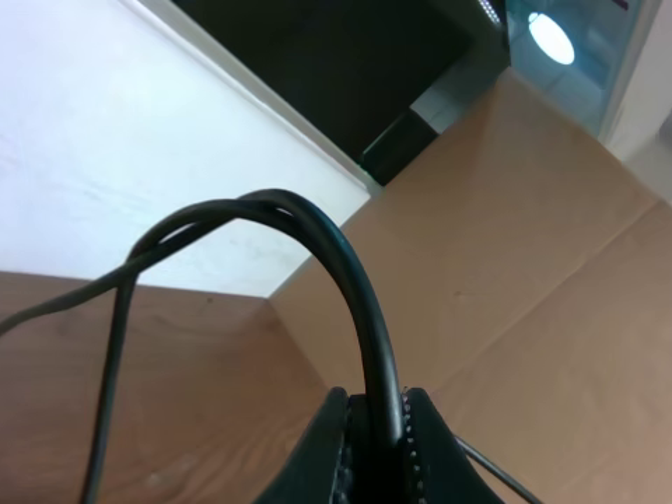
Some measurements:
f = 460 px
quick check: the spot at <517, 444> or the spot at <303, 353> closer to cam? The spot at <517, 444>.
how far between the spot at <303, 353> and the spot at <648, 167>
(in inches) ~120.0 inches.
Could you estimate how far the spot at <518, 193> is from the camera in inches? ~35.3 inches.
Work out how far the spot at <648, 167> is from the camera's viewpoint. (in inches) ~116.0 inches.
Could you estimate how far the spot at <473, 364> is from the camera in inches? ~35.4 inches.
